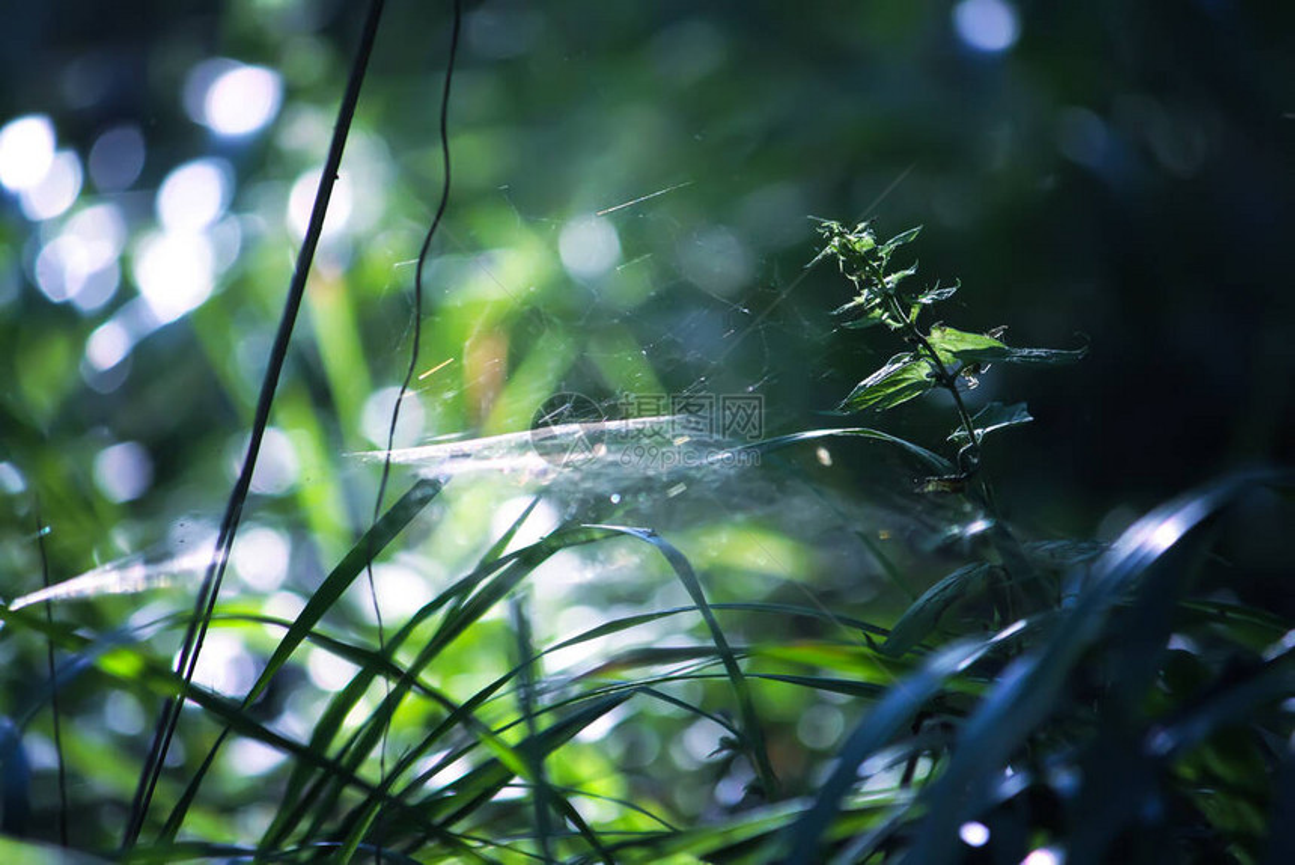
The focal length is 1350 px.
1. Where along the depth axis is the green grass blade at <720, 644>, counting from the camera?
43.6 centimeters
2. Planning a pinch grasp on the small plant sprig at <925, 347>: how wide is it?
5.6 centimeters
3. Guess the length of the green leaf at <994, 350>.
5.2 centimeters
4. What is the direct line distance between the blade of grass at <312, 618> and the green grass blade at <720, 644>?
13.2 centimeters
